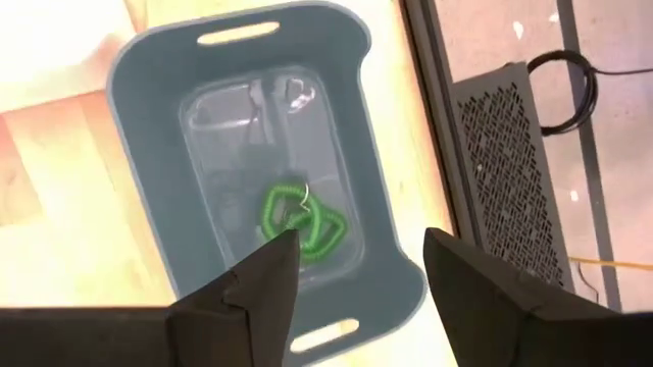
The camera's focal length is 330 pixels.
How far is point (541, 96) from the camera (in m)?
1.113
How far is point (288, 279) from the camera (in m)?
0.086
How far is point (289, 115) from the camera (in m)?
0.255
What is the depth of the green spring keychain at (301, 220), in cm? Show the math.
True span ≈ 6.9 cm
Edge pixels: (264, 200), (340, 241)
Span in pixels = √((340 − 264)² + (241 − 200)²) = 86 px
Distance from the camera = focal length × true span ÷ span in pixels = 330 × 6.9 ÷ 86 = 26.5 cm
